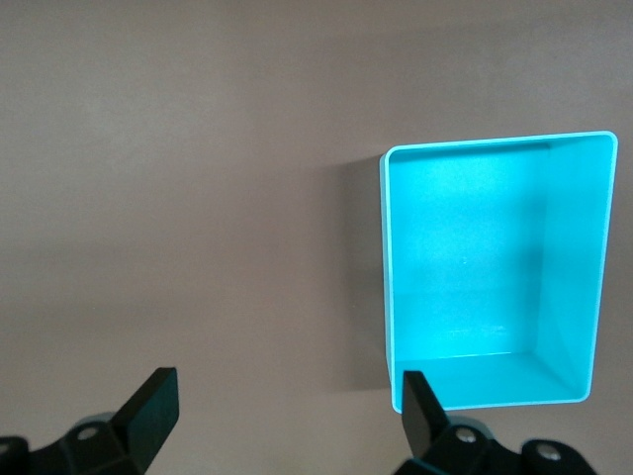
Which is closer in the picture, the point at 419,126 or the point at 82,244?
the point at 419,126

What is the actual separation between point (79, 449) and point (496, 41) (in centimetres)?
55.0

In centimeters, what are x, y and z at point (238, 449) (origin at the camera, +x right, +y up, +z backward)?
(-12.6, -33.2, -60.0)

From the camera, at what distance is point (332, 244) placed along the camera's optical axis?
1.720 feet

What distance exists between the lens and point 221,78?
47.6 centimetres

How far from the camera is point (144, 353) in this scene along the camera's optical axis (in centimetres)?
56.1

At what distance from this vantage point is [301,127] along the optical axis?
0.489 m

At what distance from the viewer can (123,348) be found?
1.836 ft

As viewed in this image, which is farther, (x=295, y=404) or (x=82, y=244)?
(x=295, y=404)

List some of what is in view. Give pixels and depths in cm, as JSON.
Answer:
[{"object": "bin", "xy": [389, 268], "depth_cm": 43.7}]

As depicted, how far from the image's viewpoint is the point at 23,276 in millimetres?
534

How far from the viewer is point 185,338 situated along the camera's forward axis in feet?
1.825

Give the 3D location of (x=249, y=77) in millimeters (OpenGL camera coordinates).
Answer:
(-86, 201, -475)

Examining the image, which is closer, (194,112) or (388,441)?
(194,112)

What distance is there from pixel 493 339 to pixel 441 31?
42.3 cm

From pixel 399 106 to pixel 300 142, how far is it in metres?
0.133

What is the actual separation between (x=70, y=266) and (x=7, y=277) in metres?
0.093

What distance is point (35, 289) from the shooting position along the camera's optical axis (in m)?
0.538
